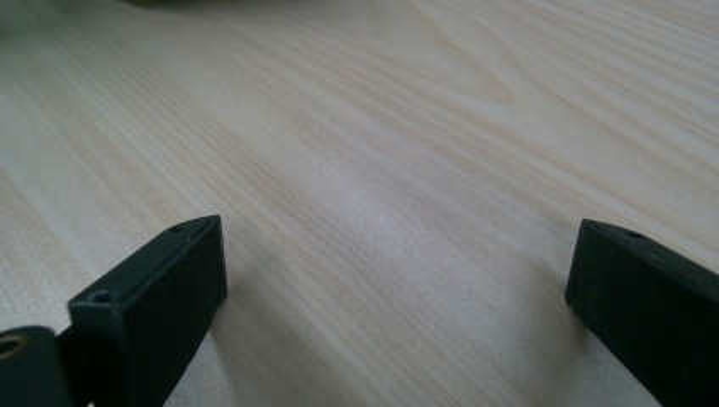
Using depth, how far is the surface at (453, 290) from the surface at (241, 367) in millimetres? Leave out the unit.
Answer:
58
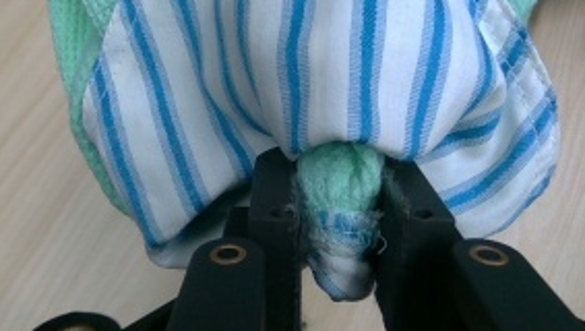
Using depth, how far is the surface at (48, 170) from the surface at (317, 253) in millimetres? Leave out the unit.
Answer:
222
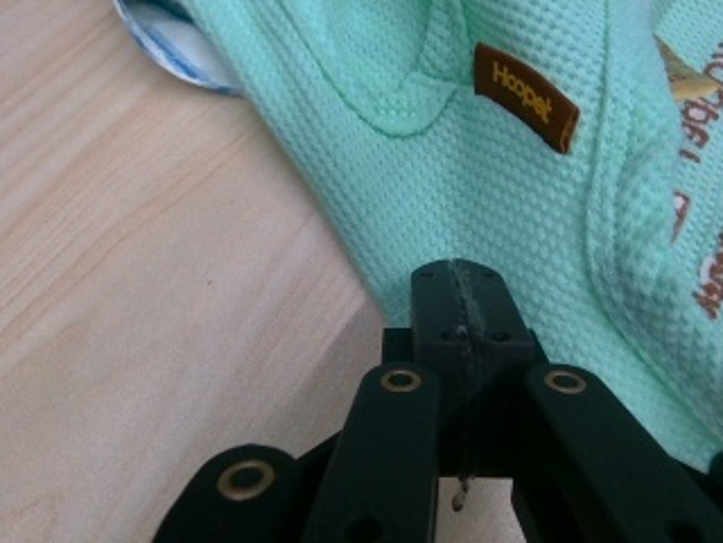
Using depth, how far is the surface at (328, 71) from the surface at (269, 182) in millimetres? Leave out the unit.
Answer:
32
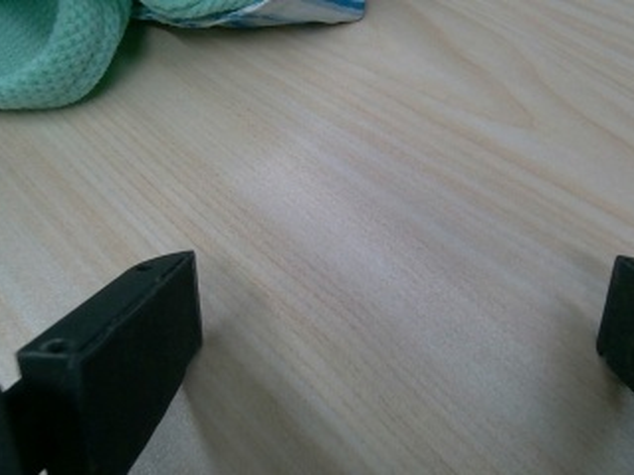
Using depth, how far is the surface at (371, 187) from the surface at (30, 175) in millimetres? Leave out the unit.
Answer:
96
